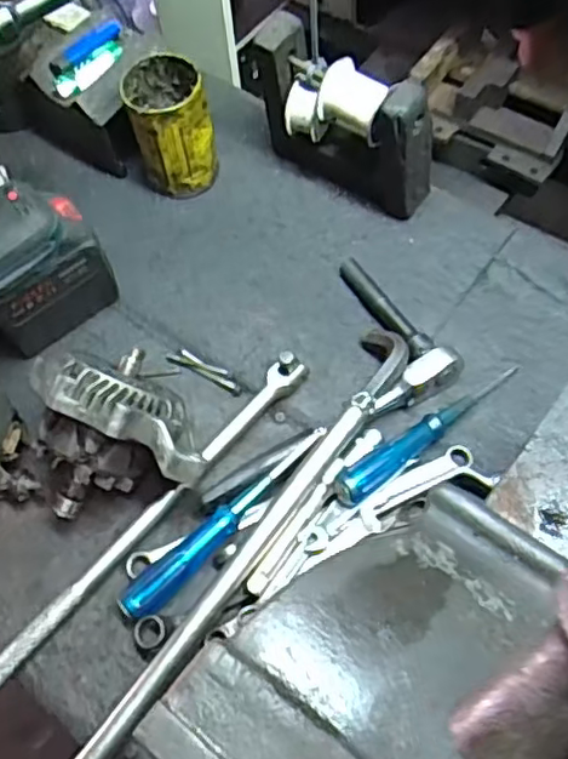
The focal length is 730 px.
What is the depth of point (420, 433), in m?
0.59
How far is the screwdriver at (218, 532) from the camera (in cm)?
56.0
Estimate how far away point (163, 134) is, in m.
0.68
